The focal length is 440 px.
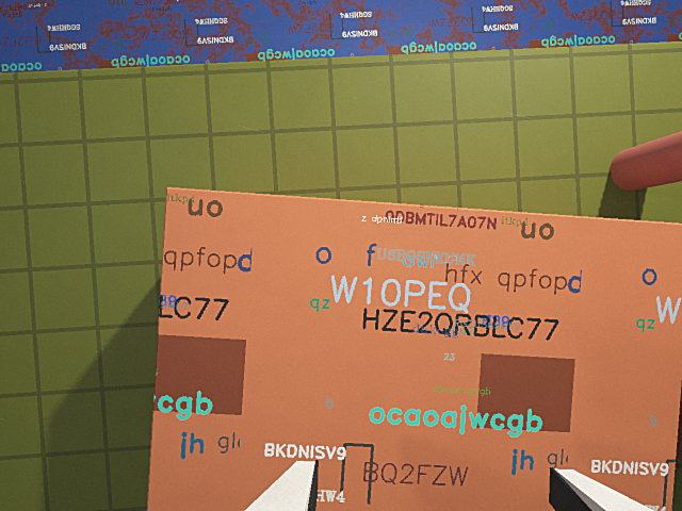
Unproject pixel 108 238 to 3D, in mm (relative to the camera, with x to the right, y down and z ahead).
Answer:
(-160, -11, 299)

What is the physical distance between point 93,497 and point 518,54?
0.428 metres

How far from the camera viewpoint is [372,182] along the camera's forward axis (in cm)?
30.4

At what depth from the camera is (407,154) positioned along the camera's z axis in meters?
0.305

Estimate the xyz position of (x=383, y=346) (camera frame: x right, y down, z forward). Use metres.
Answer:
(0.020, 0.044, 0.211)

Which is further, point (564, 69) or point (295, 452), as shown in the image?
point (564, 69)

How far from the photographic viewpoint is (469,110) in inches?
12.04

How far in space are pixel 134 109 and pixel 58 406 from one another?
21.1 cm

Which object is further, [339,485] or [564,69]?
[564,69]

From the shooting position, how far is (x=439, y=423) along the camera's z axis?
0.212 metres

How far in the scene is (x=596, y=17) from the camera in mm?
934

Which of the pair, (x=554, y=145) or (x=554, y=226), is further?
(x=554, y=145)

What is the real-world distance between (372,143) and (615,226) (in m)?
0.158

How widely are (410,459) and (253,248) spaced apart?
0.128 meters

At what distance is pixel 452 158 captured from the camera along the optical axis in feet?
1.004

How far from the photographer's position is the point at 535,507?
0.215 meters

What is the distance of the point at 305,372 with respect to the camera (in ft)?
0.688
